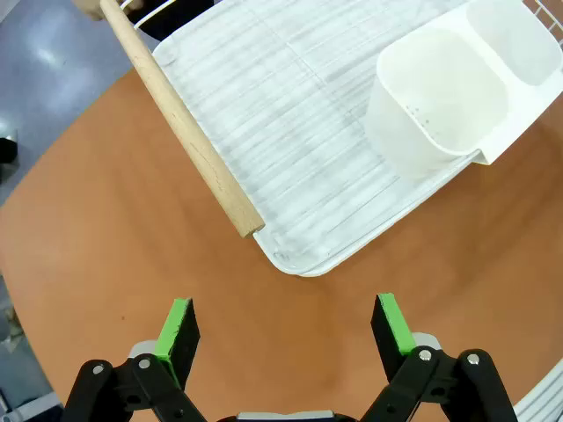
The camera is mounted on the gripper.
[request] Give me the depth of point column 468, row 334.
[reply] 25.9 cm
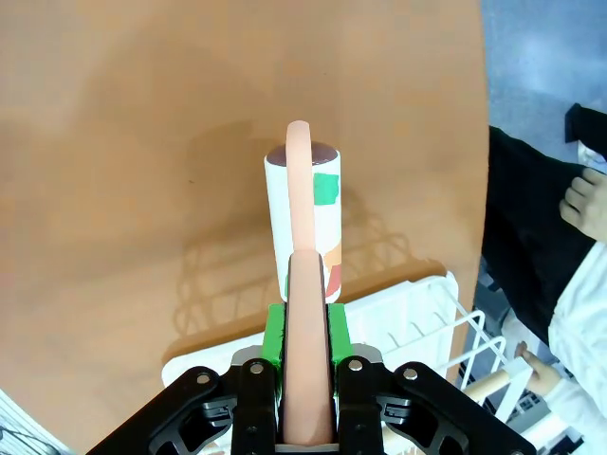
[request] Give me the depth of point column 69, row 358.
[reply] 26.7 cm
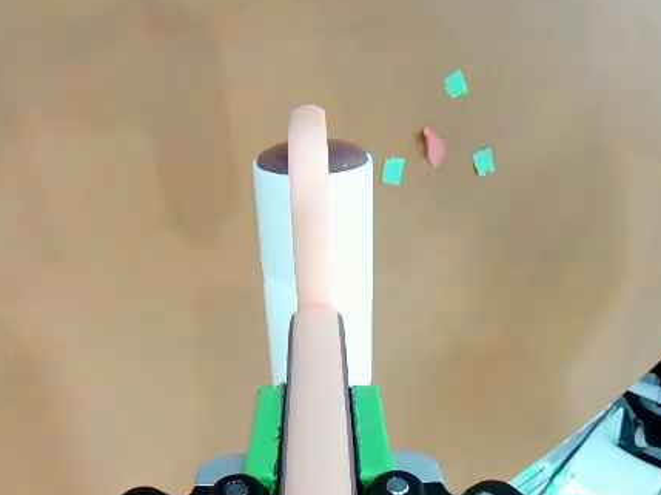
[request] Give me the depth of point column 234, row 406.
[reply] 36.4 cm
